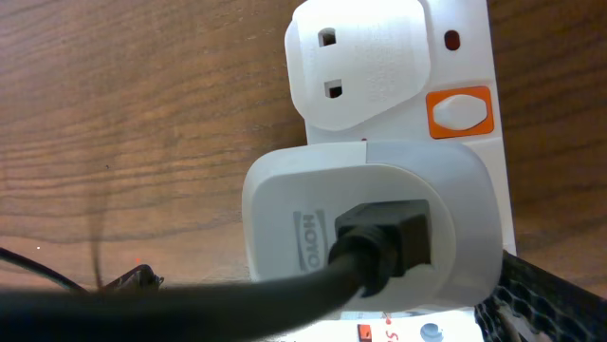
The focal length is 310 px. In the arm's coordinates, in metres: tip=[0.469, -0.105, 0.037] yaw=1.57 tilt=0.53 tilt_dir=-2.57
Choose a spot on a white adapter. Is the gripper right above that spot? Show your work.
White adapter: pixel (308, 181)
Where the gripper would land: (331, 247)
Gap right in the picture: about 0.006 m (as if seen from straight overhead; perspective puts the point's pixel left of the landing spot)
Gap up in the picture: about 0.031 m
Picture right, in the arm's axes = (cos(yaw), sin(yaw)) = (cos(1.57), sin(1.57)) = (0.001, 1.000)
Picture up, in the arm's axes = (-sin(yaw), cos(yaw)) = (-1.000, 0.001)
Move = gap right * picture right + gap up * picture up = 0.006 * (0.001, 1.000) + 0.031 * (-1.000, 0.001) = (-0.031, 0.006) m
Target = tip + move = (0.469, -0.105) + (-0.031, 0.006) = (0.438, -0.099) m
Distance to move = sqrt((-0.031)^2 + 0.006^2) = 0.032 m
Lined up (within 0.02 m)? 0.032 >= 0.02, so no
